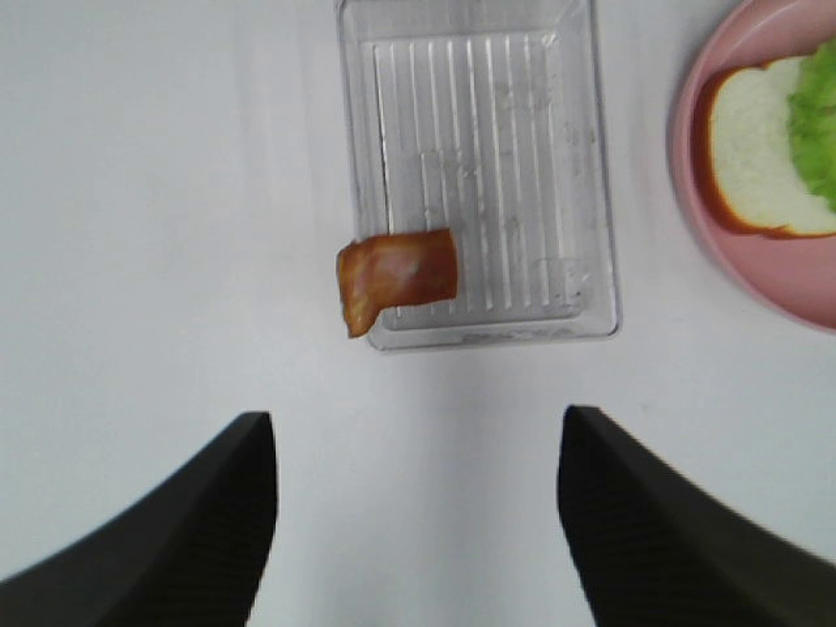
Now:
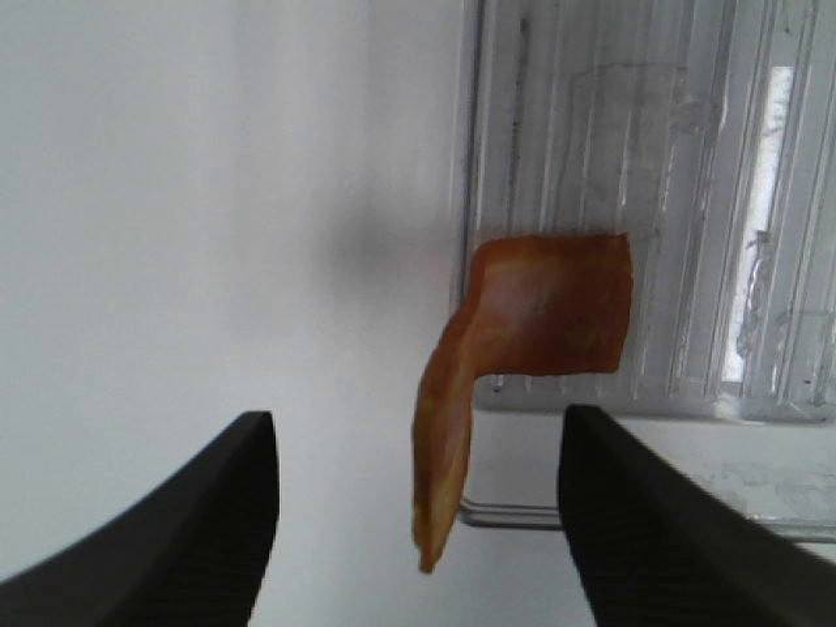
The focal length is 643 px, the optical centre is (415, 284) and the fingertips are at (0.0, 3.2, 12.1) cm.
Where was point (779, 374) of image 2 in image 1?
[541, 293]
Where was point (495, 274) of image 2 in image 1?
[385, 253]
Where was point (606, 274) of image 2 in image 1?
[442, 248]
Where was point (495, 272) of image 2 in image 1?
[384, 251]
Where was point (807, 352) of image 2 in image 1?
[554, 279]
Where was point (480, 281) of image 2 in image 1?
[371, 250]
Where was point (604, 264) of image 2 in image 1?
[440, 243]
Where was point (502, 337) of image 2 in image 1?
[395, 286]
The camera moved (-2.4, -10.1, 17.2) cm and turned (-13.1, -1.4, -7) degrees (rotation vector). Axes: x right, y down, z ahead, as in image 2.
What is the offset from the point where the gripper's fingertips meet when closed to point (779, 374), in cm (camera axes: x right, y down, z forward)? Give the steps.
Match in image 1: (541, 293)
Lens distortion: small
With the camera's turn undone = (541, 293) rotated by (13.1, 1.4, 7) degrees = (567, 161)
Parallax in y = 161 − 374 = -213 px
Pixels from centre = 161 − 284 = -123 px
Depth = (focal length × move down − pixels from centre × move ahead) ÷ parallax = (643 × (-10.1) − (-123) × 17.2) ÷ (-213) = (-6494.3 − (-2115.6)) ÷ (-213) = -4378.7 ÷ (-213) = 20.6 cm
Right of the camera ≈ 11.5 cm
Down from the camera ≈ 2.8 cm
Offset = (right, down, depth) − fingertips = (11.5, 2.8, 20.6) − (0.0, 3.2, 12.1) = (11.5, -0.4, 8.5) cm
Is that point where the fingertips would close? no
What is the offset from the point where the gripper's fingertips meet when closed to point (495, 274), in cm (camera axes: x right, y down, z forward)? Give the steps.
Match in image 1: (385, 253)
Lens distortion: small
With the camera's turn undone = (385, 253) rotated by (13.1, 1.4, 7) degrees = (413, 99)
Parallax in y = 99 − 274 = -175 px
Pixels from centre = 99 − 284 = -185 px
Depth = (focal length × move down − pixels from centre × move ahead) ÷ parallax = (643 × (-10.1) − (-185) × 17.2) ÷ (-175) = (-6494.3 − (-3182)) ÷ (-175) = -3312.3 ÷ (-175) = 18.9 cm
Right of the camera = (x − centre x) × depth ÷ focal length = (495 − 415) × 18.9 ÷ 643 = 2.4 cm
Down from the camera = (y − centre y) × depth ÷ focal length = (274 − 284) × 18.9 ÷ 643 = -0.3 cm
Offset = (right, down, depth) − fingertips = (2.4, -0.3, 18.9) − (0.0, 3.2, 12.1) = (2.4, -3.5, 6.8) cm
Is that point where the fingertips would close? no
